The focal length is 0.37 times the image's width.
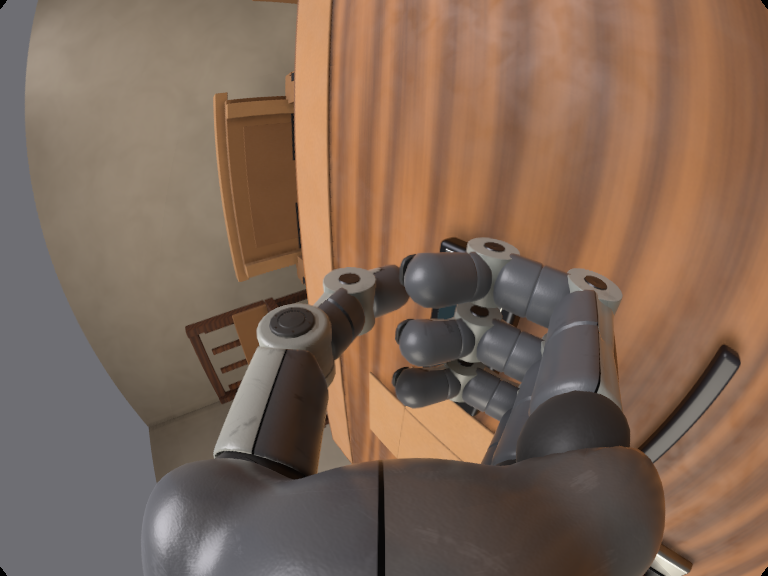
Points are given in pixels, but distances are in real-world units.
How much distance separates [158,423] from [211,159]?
2.901m

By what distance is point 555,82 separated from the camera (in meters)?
0.123

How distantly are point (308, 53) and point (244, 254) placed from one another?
5.377 ft

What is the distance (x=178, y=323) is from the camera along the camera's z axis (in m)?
2.166

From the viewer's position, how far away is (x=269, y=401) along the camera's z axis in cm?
7.1

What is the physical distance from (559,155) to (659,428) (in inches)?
7.76

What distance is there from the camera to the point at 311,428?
0.073 metres

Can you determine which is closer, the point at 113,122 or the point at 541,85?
the point at 541,85

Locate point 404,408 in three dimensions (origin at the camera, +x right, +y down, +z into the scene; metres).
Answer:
(0.030, 0.177, 0.394)

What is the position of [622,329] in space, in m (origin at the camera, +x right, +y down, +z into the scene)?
(0.153, 0.027, 0.138)

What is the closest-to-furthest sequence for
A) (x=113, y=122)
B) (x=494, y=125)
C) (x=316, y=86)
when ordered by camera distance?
(x=494, y=125) < (x=316, y=86) < (x=113, y=122)

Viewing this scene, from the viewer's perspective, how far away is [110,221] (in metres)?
1.449

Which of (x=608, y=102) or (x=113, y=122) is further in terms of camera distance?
(x=113, y=122)

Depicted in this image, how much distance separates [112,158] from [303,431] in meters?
2.528

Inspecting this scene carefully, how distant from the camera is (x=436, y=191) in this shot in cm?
23.6

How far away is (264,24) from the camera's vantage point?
147.2cm

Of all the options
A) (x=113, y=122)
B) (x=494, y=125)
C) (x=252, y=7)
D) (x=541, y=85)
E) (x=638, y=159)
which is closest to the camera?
(x=638, y=159)

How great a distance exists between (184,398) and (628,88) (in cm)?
358.3

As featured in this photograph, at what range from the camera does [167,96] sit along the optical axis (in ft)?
4.414

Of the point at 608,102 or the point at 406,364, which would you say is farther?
the point at 406,364

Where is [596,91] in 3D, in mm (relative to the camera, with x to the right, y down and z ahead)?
(123, -114, 105)

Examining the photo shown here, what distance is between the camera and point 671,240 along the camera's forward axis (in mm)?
99

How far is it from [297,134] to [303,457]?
0.474m
